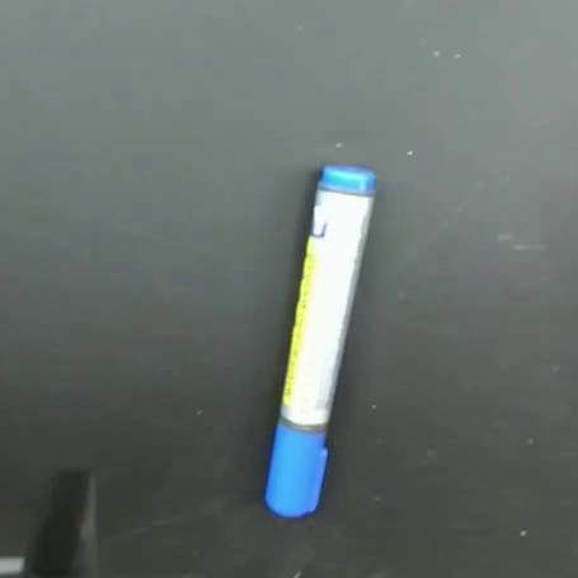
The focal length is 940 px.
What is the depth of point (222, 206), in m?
0.33
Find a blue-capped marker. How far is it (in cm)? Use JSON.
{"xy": [323, 337], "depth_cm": 32.0}
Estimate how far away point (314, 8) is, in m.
0.30
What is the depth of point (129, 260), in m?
0.33
